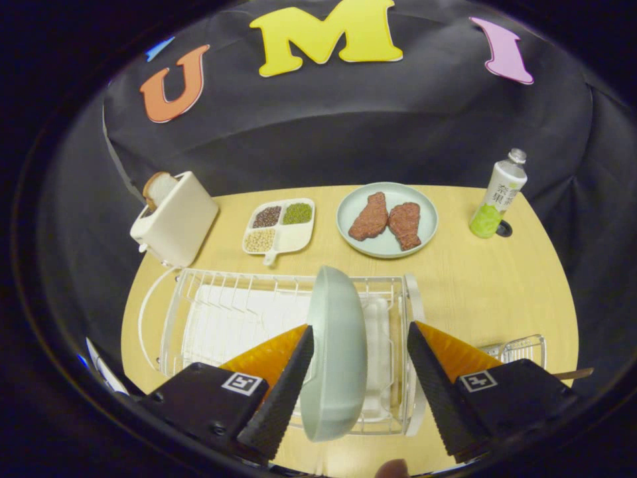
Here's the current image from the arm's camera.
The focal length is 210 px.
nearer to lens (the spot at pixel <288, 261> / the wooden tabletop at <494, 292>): the wooden tabletop at <494, 292>
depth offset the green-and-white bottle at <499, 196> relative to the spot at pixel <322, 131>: -25.7 cm
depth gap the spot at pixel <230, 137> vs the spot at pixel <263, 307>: 17.3 cm
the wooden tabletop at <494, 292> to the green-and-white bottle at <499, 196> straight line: 20.0 cm
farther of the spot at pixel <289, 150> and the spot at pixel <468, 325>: the spot at pixel <289, 150>
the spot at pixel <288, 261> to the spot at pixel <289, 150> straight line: 37.7 cm
